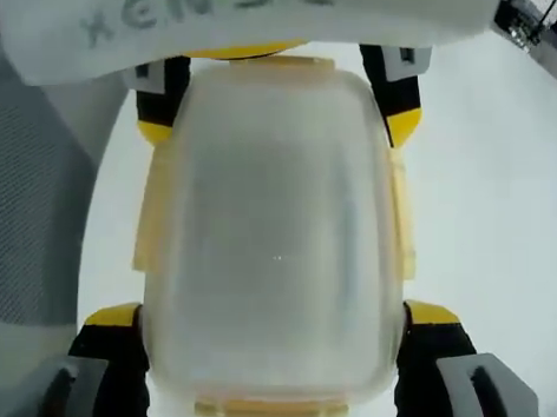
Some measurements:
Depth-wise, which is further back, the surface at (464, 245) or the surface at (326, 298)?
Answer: The surface at (464, 245).
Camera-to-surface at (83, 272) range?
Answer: About 0.154 metres.
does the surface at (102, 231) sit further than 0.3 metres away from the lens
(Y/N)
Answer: N.
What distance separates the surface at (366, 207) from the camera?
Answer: About 0.096 metres.
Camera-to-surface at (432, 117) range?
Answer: About 0.212 metres.
